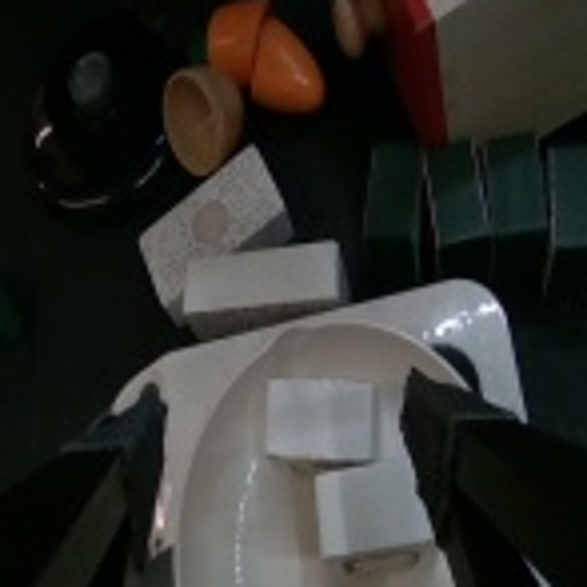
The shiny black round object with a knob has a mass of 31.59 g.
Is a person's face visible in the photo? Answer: No, there is no face.
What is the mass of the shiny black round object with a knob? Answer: 31.59 g
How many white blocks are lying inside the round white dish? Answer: There are two white blocks inside the dish.
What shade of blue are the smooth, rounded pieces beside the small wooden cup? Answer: The rounded pieces beside the wooden cup are orange, not blue.
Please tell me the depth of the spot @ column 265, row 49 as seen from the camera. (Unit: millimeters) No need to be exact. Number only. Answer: 370
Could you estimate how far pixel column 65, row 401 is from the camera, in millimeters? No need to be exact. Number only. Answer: 361
